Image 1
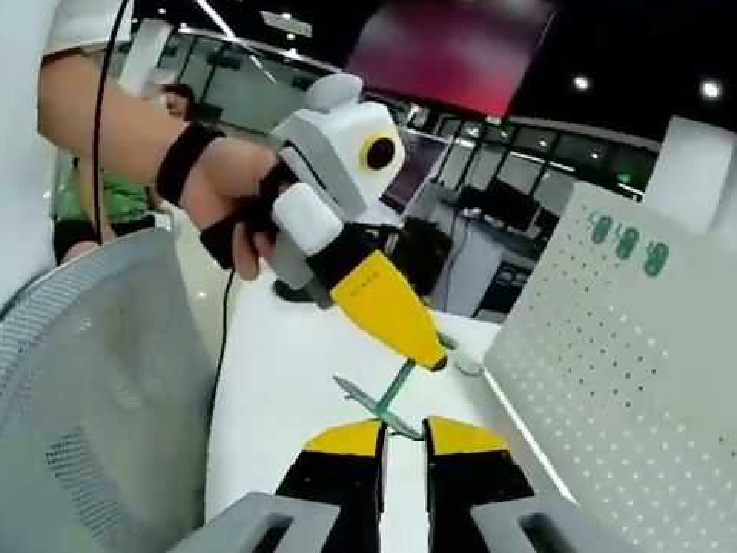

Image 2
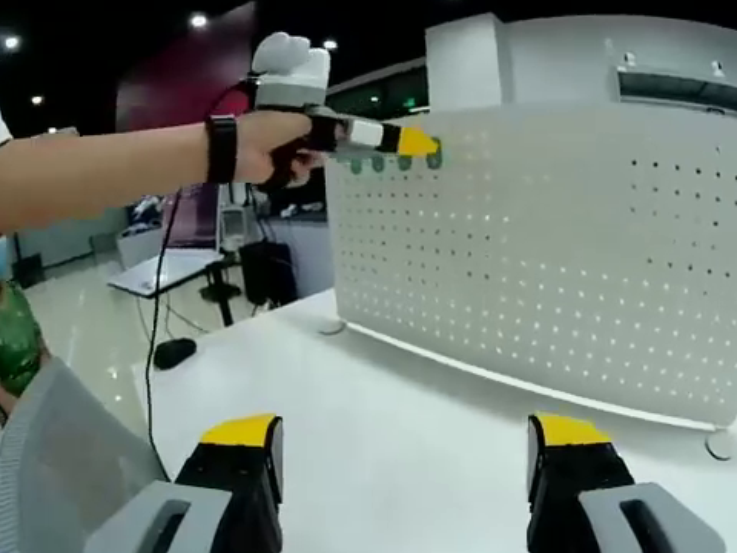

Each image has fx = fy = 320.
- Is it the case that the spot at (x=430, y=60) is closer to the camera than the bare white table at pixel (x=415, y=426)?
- no
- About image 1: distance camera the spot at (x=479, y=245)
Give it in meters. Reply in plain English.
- Estimated at 2.42 meters.
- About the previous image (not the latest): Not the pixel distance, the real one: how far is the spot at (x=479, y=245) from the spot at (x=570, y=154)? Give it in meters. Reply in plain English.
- Close to 2.61 meters.
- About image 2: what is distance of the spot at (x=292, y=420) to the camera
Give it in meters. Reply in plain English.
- That's 0.39 meters.
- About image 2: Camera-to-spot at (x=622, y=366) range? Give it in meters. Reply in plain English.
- 0.29 meters.
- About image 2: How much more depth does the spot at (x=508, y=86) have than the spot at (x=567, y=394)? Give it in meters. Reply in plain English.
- Roughly 1.91 meters farther from the camera.
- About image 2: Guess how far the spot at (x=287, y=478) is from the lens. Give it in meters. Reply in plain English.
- 0.29 meters or so.
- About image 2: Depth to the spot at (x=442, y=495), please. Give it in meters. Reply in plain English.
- Close to 0.26 meters.
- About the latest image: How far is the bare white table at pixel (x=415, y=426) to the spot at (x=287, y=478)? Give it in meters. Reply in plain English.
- Around 0.16 meters.
